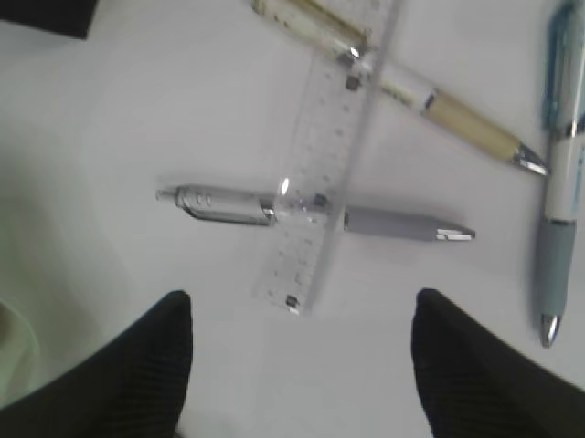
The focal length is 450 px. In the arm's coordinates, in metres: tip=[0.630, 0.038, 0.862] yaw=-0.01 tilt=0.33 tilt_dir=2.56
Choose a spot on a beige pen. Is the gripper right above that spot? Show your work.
Beige pen: pixel (462, 123)
Going straight down, the gripper lands at: (354, 235)
Gap right in the image ≈ 0.042 m
Gap up in the image ≈ 0.051 m
Image right, in the arm's axes = (cos(yaw), sin(yaw)) = (cos(-0.01), sin(-0.01)) = (1.000, -0.010)
Image up, in the arm's axes = (-sin(yaw), cos(yaw)) = (0.010, 1.000)
Move = gap right × image right + gap up × image up = 0.042 × (1.000, -0.010) + 0.051 × (0.010, 1.000) = (0.043, 0.051) m
Goal = tip + move = (0.630, 0.038) + (0.043, 0.051) = (0.673, 0.089) m
Distance to move = √(0.043² + 0.051²) = 0.067 m
Lined up (within 0.02 m)? 0.067 ≥ 0.02, so no
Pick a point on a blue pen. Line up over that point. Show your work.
Blue pen: pixel (559, 209)
Going straight down, the gripper lands at: (354, 235)
Gap right in the image ≈ 0.081 m
Gap up in the image ≈ 0.019 m
Image right, in the arm's axes = (cos(yaw), sin(yaw)) = (cos(-0.01), sin(-0.01)) = (1.000, -0.010)
Image up, in the arm's axes = (-sin(yaw), cos(yaw)) = (0.010, 1.000)
Move = gap right × image right + gap up × image up = 0.081 × (1.000, -0.010) + 0.019 × (0.010, 1.000) = (0.081, 0.018) m
Goal = tip + move = (0.630, 0.038) + (0.081, 0.018) = (0.711, 0.056) m
Distance to move = √(0.081² + 0.018²) = 0.083 m
Lined up already (within 0.02 m)? 0.083 ≥ 0.02, so no
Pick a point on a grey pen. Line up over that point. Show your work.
Grey pen: pixel (393, 223)
Going straight down, the gripper lands at: (354, 235)
Gap right in the image ≈ 0.018 m
Gap up in the image ≈ 0.008 m
Image right, in the arm's axes = (cos(yaw), sin(yaw)) = (cos(-0.01), sin(-0.01)) = (1.000, -0.010)
Image up, in the arm's axes = (-sin(yaw), cos(yaw)) = (0.010, 1.000)
Move = gap right × image right + gap up × image up = 0.018 × (1.000, -0.010) + 0.008 × (0.010, 1.000) = (0.018, 0.008) m
Goal = tip + move = (0.630, 0.038) + (0.018, 0.008) = (0.648, 0.046) m
Distance to move = √(0.018² + 0.008²) = 0.01970 m
Lined up already (within 0.02 m)? 0.01970 < 0.02, so yes
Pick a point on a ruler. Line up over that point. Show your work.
Ruler: pixel (324, 155)
Going straight down, the gripper lands at: (354, 235)
Gap right in the image ≈ -0.015 m
Gap up in the image ≈ 0.037 m
Image right, in the arm's axes = (cos(yaw), sin(yaw)) = (cos(-0.01), sin(-0.01)) = (1.000, -0.010)
Image up, in the arm's axes = (-sin(yaw), cos(yaw)) = (0.010, 1.000)
Move = gap right × image right + gap up × image up = -0.015 × (1.000, -0.010) + 0.037 × (0.010, 1.000) = (-0.015, 0.037) m
Goal = tip + move = (0.630, 0.038) + (-0.015, 0.037) = (0.615, 0.075) m
Distance to move = √((-0.015)² + 0.037²) = 0.040 m
Lined up already (within 0.02 m)? 0.040 ≥ 0.02, so no
